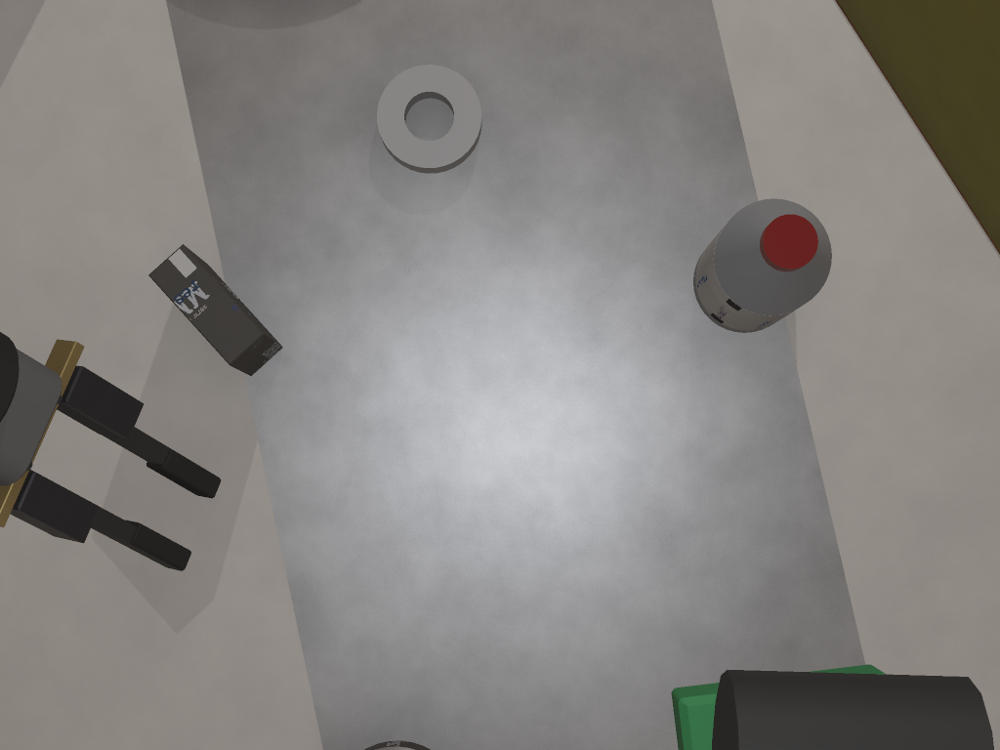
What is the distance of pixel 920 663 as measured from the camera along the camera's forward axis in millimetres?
1127

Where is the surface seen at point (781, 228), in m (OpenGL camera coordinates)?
(0.153, 0.080, -0.963)

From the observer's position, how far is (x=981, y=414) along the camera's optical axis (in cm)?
113.8

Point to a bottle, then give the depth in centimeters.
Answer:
[763,266], 98.5 centimeters

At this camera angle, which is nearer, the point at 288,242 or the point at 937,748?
the point at 937,748

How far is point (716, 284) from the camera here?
104.6cm

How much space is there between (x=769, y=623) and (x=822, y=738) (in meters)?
0.421

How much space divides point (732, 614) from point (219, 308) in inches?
14.86

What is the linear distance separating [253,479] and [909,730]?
0.537 meters

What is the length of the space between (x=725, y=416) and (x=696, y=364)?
0.038 metres

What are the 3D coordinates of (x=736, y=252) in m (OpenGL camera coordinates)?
(0.134, 0.069, -1.001)

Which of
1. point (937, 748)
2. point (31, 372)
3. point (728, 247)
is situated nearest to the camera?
point (937, 748)

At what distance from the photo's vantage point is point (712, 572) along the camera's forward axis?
1.131m

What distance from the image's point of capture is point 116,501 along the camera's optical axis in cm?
113.3

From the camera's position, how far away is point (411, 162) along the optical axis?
1129 mm

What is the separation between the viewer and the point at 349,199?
1.147 metres

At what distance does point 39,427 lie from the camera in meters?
0.820
